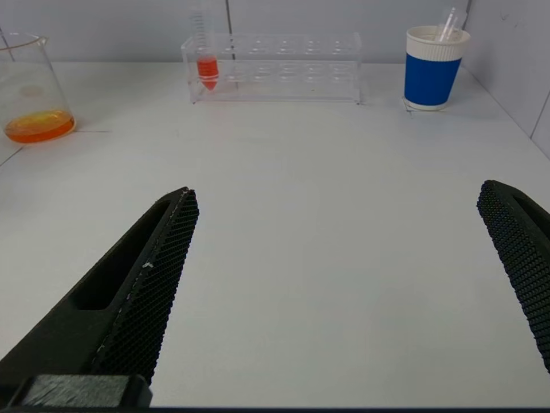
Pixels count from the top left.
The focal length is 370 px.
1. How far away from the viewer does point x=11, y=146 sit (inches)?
18.0
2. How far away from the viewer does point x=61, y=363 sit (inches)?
2.7
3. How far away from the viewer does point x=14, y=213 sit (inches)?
14.0
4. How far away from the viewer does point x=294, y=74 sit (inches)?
22.6
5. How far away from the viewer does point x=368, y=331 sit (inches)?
9.3
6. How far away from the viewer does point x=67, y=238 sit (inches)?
12.8
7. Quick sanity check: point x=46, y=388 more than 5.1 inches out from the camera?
No.
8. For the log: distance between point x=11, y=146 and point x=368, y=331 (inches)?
17.8
